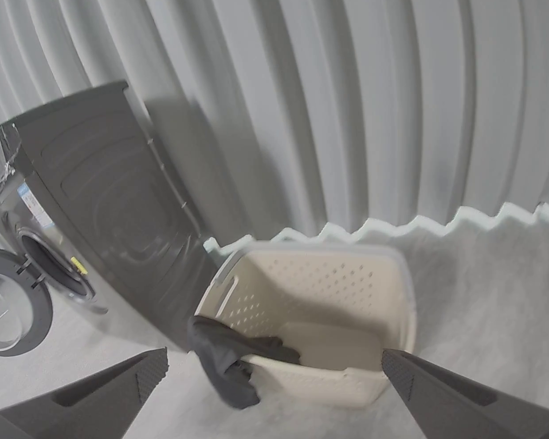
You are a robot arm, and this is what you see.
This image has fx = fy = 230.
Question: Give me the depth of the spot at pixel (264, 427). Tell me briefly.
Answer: 477 mm from the camera.

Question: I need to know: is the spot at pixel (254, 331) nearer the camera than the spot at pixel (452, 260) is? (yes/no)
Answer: Yes.

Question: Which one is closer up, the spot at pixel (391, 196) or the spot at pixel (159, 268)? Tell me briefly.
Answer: Should be the spot at pixel (159, 268).

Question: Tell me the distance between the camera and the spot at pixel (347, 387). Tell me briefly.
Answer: About 329 mm.

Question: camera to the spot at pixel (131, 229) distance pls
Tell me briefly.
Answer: Somewhere near 573 mm.

